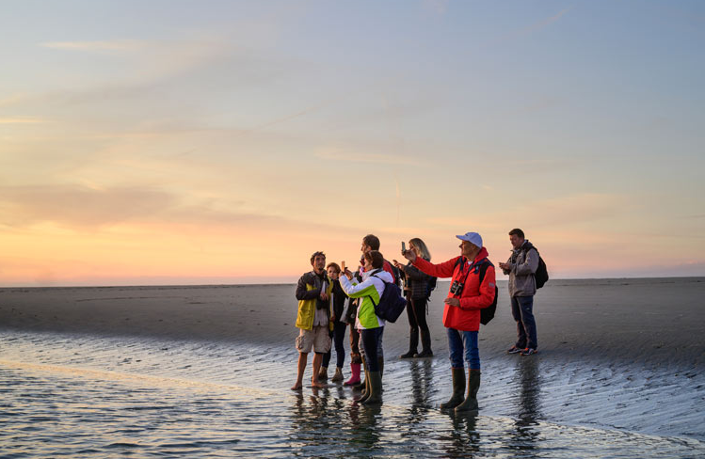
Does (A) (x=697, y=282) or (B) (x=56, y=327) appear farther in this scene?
(A) (x=697, y=282)

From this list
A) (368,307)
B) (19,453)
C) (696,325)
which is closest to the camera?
(19,453)

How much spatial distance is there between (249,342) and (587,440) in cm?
1205

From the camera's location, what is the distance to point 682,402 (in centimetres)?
850

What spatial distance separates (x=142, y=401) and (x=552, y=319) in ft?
46.4

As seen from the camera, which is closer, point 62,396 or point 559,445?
point 559,445

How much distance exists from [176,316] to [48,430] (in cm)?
1964

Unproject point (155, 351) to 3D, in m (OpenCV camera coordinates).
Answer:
(-4.88, 3.03, 16.91)

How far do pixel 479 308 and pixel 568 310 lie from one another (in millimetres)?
17041

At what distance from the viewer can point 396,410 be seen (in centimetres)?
860

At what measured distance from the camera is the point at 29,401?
9.30 metres

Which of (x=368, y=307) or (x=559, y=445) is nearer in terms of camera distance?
(x=559, y=445)

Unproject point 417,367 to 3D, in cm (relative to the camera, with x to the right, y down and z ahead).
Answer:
(120, 256, 1254)

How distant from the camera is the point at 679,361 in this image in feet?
37.6

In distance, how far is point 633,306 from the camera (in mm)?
26507

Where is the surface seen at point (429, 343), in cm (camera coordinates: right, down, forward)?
(158, 235, 1388)

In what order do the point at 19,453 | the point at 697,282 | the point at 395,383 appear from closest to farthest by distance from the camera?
the point at 19,453 < the point at 395,383 < the point at 697,282

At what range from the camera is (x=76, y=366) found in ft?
46.8

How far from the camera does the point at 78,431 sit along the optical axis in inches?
290

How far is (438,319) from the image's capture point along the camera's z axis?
23.0 meters

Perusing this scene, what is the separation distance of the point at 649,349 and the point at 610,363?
5.24ft

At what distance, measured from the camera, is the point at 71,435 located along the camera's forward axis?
7172 mm

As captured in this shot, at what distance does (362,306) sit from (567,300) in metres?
26.0
